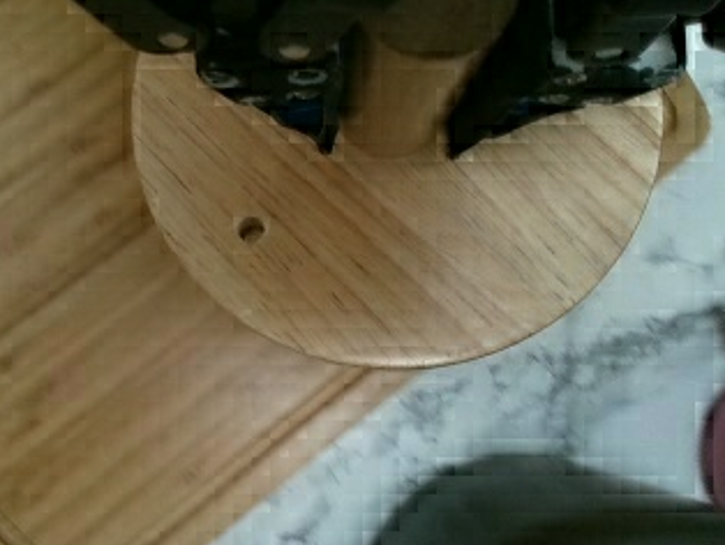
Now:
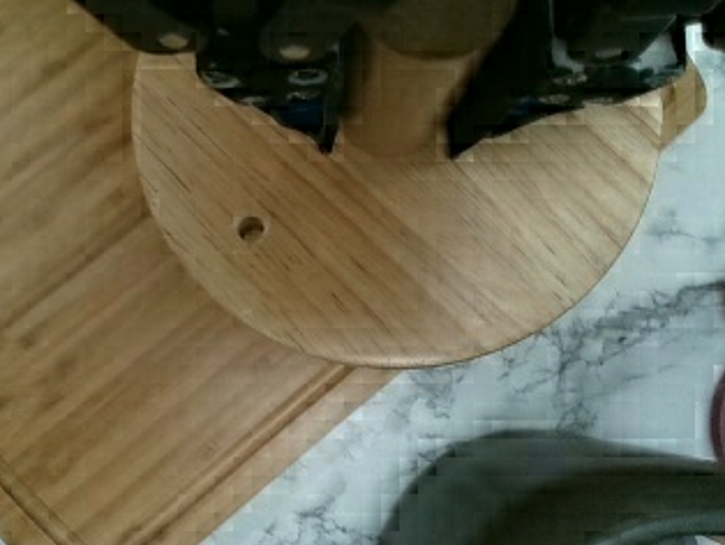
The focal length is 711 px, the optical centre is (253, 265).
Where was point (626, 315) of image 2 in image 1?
[620, 341]
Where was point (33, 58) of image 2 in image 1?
[17, 75]
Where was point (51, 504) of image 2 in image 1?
[27, 529]
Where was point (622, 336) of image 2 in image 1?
[614, 361]
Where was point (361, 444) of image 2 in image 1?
[347, 467]
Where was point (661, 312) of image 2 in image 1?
[655, 338]
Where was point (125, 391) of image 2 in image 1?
[107, 415]
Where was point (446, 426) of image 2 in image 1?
[434, 449]
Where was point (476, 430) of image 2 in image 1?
[464, 453]
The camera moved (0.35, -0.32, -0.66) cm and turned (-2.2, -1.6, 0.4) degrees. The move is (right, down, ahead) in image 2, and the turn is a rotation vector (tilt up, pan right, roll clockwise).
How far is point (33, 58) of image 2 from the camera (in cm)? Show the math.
Match in image 1: (17, 75)
Lens distortion: small
Corrected for the turn = (17, 75) rotated by (2.2, 1.6, -0.4) degrees = (35, 49)
Parallax in y = 49 - 58 = -9 px, too small to triangulate
Depth ~ 37.2 cm
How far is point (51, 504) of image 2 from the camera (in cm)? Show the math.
Match in image 1: (27, 529)
Lens distortion: small
Corrected for the turn = (27, 529) rotated by (2.2, 1.6, -0.4) degrees = (53, 498)
Parallax in y = 498 - 504 = -6 px, too small to triangulate
Depth ~ 33.7 cm
